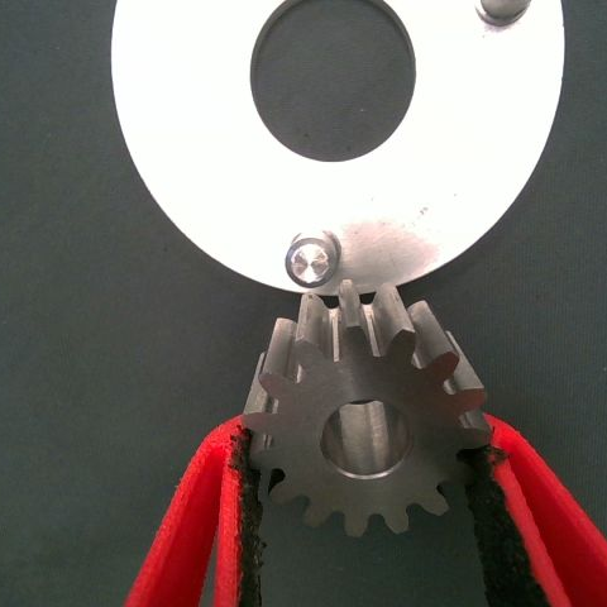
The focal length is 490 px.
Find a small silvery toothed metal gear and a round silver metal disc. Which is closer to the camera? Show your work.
Small silvery toothed metal gear: at (367, 397), depth ≈ 7.9 cm
Round silver metal disc: at (406, 205), depth ≈ 15.8 cm
Depths: 7.9 < 15.8
Closer to the camera: small silvery toothed metal gear
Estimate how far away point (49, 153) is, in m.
0.16
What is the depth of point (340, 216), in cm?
15.9
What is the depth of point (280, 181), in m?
0.16
